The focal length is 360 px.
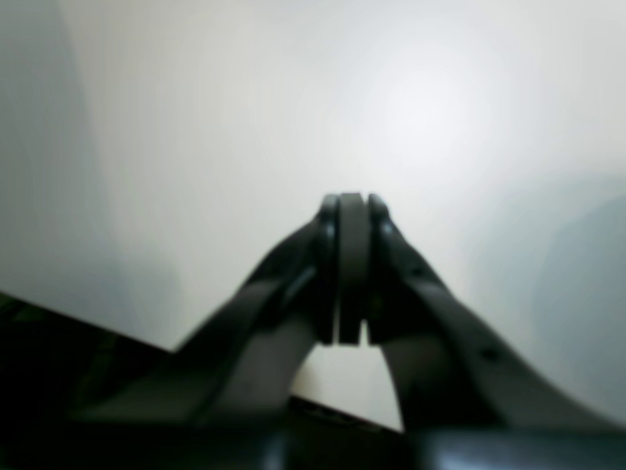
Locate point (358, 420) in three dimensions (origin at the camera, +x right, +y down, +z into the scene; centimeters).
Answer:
(2.0, 8.1, 15.3)

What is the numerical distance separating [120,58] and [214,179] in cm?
9.5

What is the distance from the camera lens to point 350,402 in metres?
0.155

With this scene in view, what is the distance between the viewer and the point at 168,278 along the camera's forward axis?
0.178 meters

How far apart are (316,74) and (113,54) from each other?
0.383 ft

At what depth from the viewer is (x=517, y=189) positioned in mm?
172

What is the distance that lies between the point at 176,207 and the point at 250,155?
1.79 inches

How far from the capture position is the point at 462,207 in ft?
0.565

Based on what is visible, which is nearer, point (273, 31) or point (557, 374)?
point (557, 374)

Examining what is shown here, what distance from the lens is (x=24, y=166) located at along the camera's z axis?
20.1 cm

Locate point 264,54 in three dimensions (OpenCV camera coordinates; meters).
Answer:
(-0.027, -0.101, 0.204)

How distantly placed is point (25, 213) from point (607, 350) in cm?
29.0

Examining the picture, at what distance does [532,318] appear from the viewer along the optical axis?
0.157 metres

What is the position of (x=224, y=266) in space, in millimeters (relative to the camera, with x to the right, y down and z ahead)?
(-42, 15, 176)

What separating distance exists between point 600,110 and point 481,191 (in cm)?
8.3

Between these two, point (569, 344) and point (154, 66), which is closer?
point (569, 344)

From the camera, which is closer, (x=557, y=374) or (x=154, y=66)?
(x=557, y=374)

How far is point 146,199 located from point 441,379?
17.1cm

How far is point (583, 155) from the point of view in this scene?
173 mm

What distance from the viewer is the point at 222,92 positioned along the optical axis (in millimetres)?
201

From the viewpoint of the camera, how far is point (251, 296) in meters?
0.076
